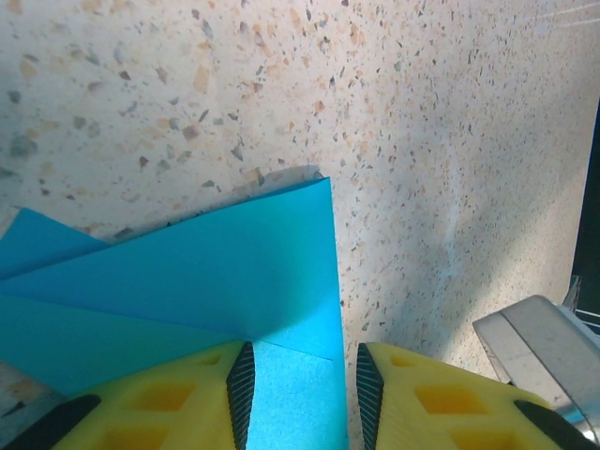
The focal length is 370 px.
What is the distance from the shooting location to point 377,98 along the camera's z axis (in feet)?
0.395

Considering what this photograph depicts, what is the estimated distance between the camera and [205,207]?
82 millimetres

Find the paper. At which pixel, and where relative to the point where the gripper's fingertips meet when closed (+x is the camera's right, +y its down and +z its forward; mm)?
(216, 272), offset (-21, -23, -8)

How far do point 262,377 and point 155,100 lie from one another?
0.251 feet

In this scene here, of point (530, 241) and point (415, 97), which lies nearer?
point (415, 97)

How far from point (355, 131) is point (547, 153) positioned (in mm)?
262

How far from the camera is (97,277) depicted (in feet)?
0.220

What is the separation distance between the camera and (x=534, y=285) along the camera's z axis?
13.87 inches

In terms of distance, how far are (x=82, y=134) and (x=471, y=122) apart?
0.172 metres

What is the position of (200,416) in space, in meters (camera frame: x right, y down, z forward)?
(-0.016, 0.030, 0.057)

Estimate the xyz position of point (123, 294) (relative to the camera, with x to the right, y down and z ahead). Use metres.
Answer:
(-0.035, 0.014, 0.071)

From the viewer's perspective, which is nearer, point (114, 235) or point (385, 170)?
point (114, 235)

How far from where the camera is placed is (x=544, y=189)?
311 mm

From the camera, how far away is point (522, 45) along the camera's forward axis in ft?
0.701

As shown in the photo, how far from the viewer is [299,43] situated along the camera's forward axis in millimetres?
93

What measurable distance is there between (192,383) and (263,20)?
0.263ft

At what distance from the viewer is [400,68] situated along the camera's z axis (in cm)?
12.7
